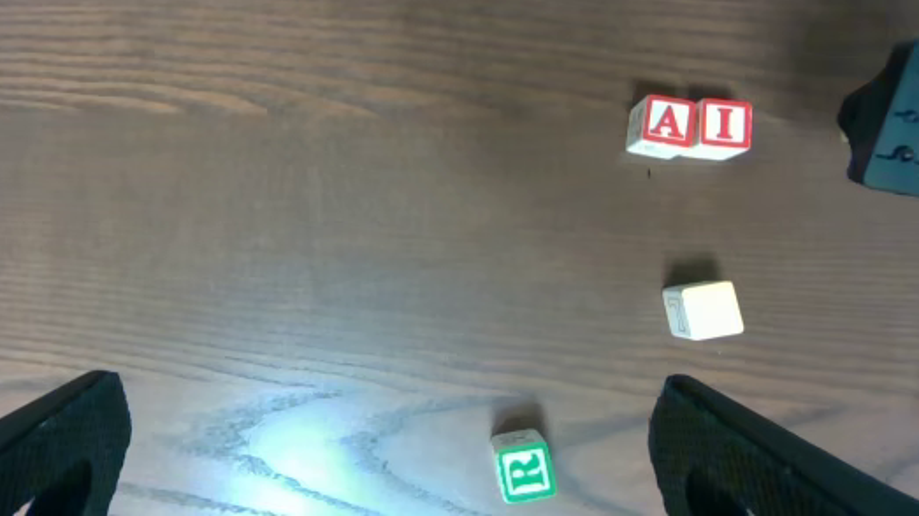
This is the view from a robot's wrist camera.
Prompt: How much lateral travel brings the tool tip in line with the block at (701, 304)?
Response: Right: 18.4 centimeters

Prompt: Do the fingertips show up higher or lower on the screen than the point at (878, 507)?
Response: Higher

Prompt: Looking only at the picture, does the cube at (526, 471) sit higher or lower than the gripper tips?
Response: Lower

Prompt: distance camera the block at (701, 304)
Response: Approx. 32.8 centimeters

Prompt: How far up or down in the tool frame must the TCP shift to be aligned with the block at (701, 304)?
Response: Down: 12.6 centimeters

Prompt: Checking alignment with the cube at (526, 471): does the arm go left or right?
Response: Right

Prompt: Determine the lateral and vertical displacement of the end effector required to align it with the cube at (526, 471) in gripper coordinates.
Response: Right: 8.0 centimeters, down: 20.3 centimeters

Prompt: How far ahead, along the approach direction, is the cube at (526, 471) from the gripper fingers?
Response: Approx. 14.7 centimeters

